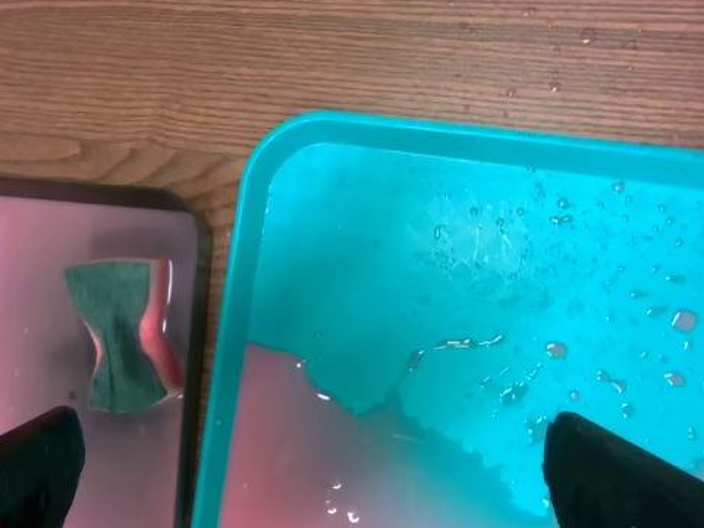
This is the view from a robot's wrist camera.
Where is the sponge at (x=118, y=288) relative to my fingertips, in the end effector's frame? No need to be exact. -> Measured from the fingertips in the gripper's own frame, the sponge at (x=118, y=288) lies 11 cm to the left, 6 cm down and 17 cm forward.
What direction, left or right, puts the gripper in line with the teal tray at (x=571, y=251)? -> It's right for the teal tray.
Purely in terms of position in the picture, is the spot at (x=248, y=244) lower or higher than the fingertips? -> In the picture, the spot at (x=248, y=244) appears higher than the fingertips.
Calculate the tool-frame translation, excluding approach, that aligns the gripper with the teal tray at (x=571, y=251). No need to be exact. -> It's 15 cm to the right and 4 cm down in the gripper's frame.
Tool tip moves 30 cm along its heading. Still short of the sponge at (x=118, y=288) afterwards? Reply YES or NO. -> NO.
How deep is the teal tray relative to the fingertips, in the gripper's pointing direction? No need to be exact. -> Something like 17 cm.
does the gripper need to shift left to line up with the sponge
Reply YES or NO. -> YES.
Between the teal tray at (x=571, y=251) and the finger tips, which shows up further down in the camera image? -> The finger tips are further down in the camera image.
